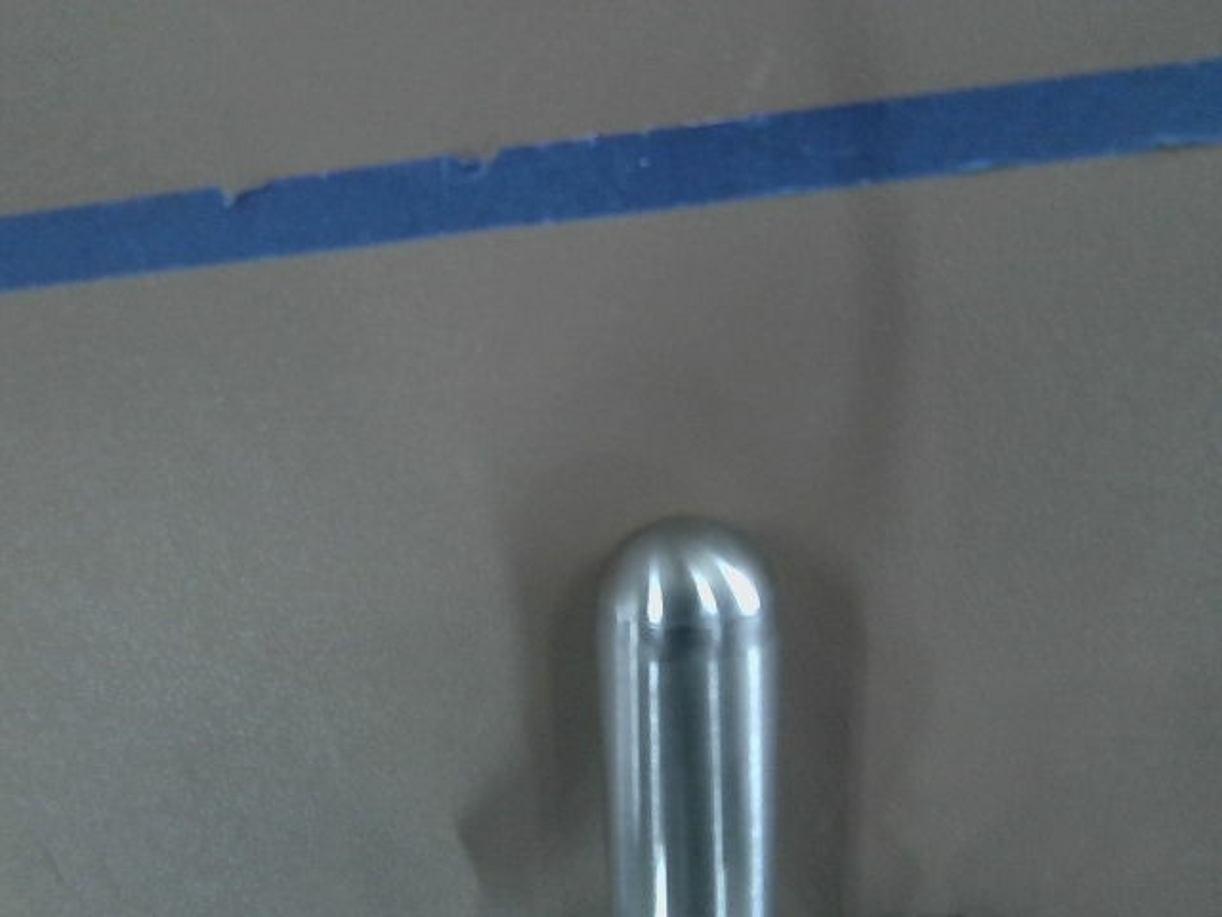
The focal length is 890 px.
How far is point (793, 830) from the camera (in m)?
0.145
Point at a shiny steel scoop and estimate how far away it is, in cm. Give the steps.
Pixel: (684, 616)
Edge pixels: (604, 717), (774, 717)
Apparent size = 774 − 604 = 170 px
True size ≈ 2.4 cm
Depth = focal length × true size / apparent size = 890 × 2.4 / 170 = 12.6 cm
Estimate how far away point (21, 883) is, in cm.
15.9
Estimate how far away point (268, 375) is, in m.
0.126
